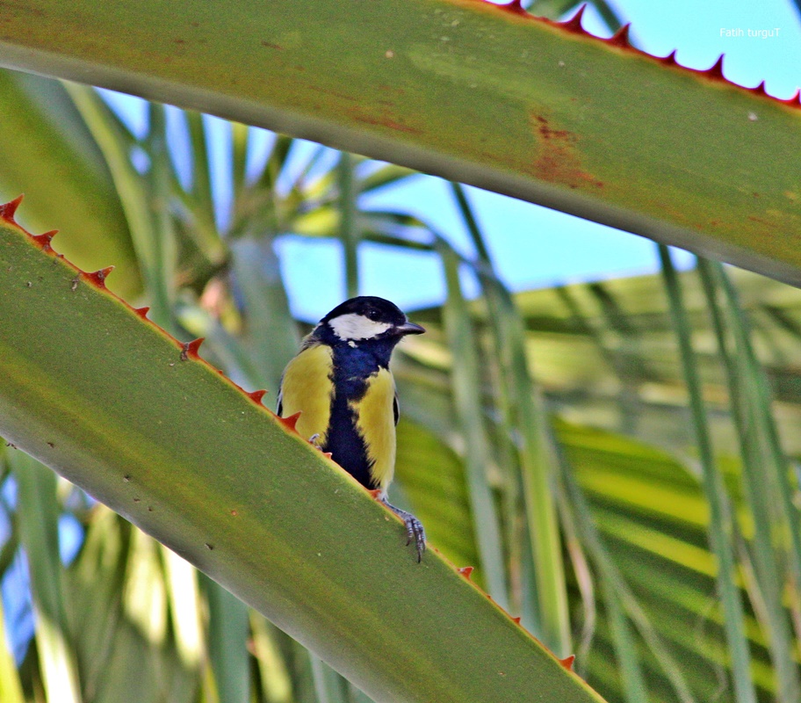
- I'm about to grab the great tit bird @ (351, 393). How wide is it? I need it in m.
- About 0.037 meters.
